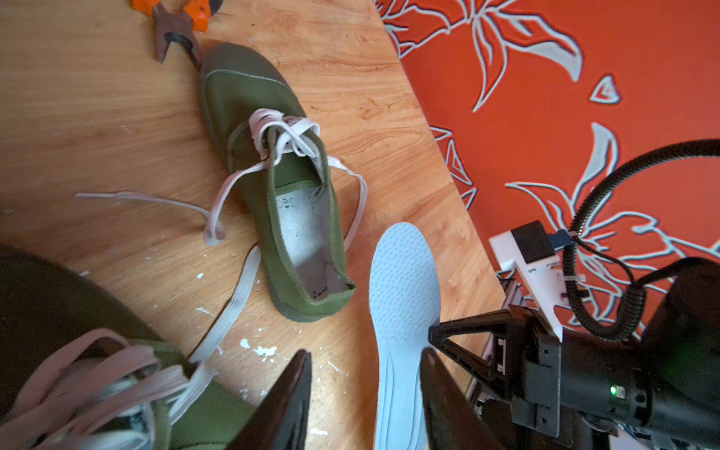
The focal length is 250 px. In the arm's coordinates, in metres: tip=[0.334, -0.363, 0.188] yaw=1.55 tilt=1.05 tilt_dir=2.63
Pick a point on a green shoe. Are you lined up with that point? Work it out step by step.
Green shoe: at (296, 218)
Where the gripper would land if lowered straight down: (239, 345)
Gap right in the image ≈ 0.030 m
Gap up in the image ≈ 0.112 m
Image right, in the arm's axes = (cos(yaw), sin(yaw)) = (cos(1.55), sin(1.55)) = (0.021, 1.000)
Image up, in the arm's axes = (-sin(yaw), cos(yaw)) = (-1.000, 0.021)
Move = gap right × image right + gap up × image up = 0.030 × (0.021, 1.000) + 0.112 × (-1.000, 0.021) = (-0.111, 0.032) m
New position = tip + move = (0.334, -0.363) + (-0.111, 0.032) = (0.223, -0.331) m
Length of the move = √((-0.111)² + 0.032²) = 0.116 m
Lined up (within 0.02 m)? 0.116 ≥ 0.02, so no
